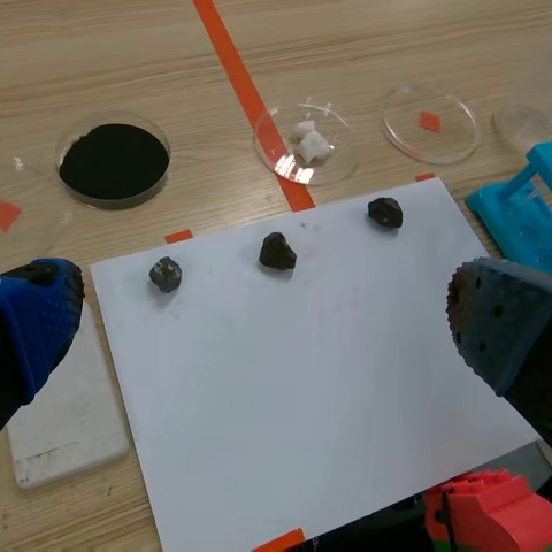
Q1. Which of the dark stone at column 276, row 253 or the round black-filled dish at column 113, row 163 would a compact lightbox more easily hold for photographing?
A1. the dark stone

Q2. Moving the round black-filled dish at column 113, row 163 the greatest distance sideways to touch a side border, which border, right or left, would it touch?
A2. right

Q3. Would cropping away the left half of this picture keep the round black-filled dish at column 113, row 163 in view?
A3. no

